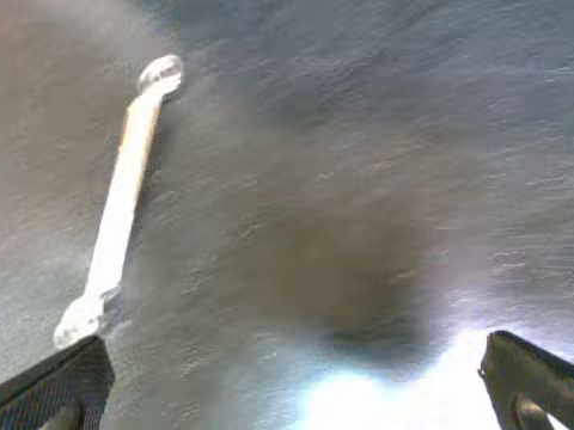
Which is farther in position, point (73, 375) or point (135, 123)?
point (135, 123)

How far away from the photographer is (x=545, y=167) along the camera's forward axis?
20.9 centimetres

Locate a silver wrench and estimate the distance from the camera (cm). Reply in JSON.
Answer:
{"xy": [123, 204], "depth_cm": 26.3}

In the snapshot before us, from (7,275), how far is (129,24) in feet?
0.689

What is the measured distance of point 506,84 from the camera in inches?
8.86

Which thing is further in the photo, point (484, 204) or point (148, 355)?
point (148, 355)

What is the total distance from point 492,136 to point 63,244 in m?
0.284

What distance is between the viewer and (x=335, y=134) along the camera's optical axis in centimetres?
24.3

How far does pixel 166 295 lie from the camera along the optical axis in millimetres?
243

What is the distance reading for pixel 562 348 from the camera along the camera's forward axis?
0.188m

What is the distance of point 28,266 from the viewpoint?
0.271 metres

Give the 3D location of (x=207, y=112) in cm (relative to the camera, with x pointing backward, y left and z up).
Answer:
(-26.8, 5.5, 7.1)

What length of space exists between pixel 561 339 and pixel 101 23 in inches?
14.96

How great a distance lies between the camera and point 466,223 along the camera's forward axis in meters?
0.212

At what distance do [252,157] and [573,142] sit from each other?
18.3cm

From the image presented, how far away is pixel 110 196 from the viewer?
0.877ft

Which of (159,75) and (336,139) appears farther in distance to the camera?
(159,75)

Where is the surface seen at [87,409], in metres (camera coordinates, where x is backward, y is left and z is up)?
(-0.092, 0.048, -0.047)
